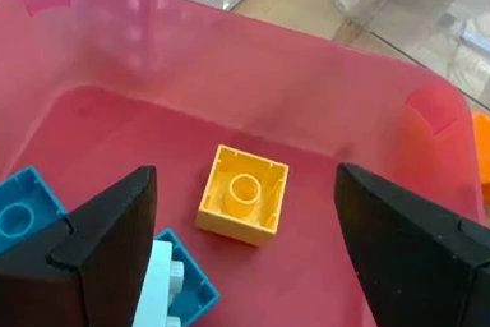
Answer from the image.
Starting above the yellow square plastic brick near (240,205), does the gripper need to move right in the image to reach the blue brick near (19,207)?
no
From which side of the photo should a sideways-moving cover start so that the blue brick near (19,207) stays visible longer than the yellow square plastic brick near (240,205), left or right?
right
